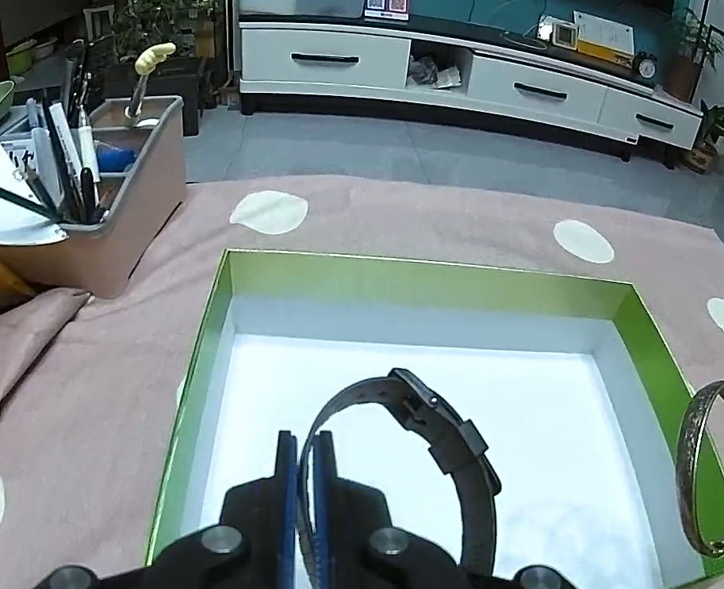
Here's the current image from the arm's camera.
What's the depth to the spot at (523, 341)?
33.5 centimeters

Estimate the distance that separates the spot at (270, 133) and the spot at (347, 247).
134.2 centimeters

what's the gap in depth from the spot at (300, 406) to the spot at (347, 247)
12.9 centimeters

